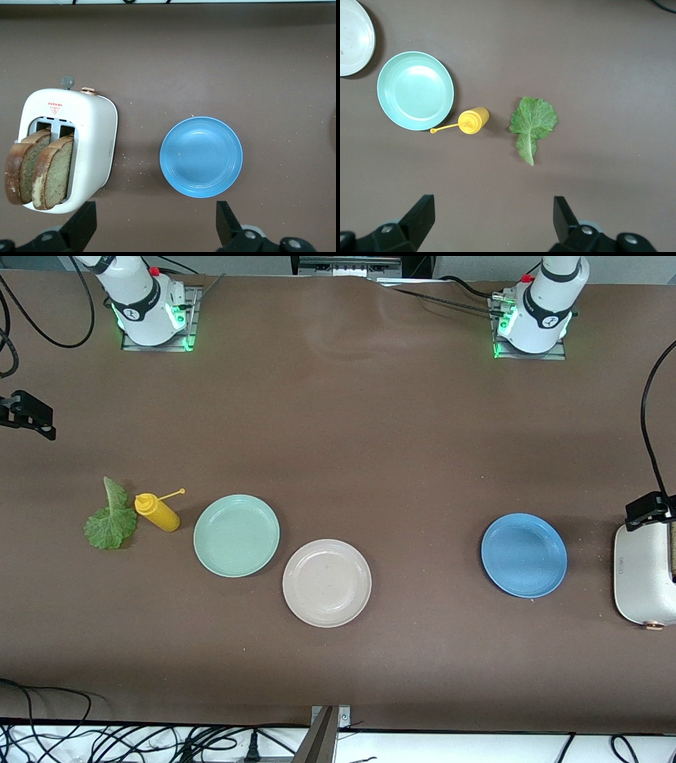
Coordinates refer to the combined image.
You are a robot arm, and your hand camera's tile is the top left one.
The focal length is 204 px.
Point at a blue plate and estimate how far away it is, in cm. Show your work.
Location: (200, 157)
Edge pixels: (159, 157), (243, 157)
Apparent size = 243 - 159 = 84 px
Physical size ≈ 20.0 cm
Depth = focal length × physical size / apparent size = 204 × 20.0 / 84 = 48.6 cm
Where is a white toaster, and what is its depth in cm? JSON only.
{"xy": [92, 141], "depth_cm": 36.0}
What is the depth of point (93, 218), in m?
0.145
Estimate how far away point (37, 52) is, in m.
0.495
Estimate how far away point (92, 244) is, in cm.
53.0
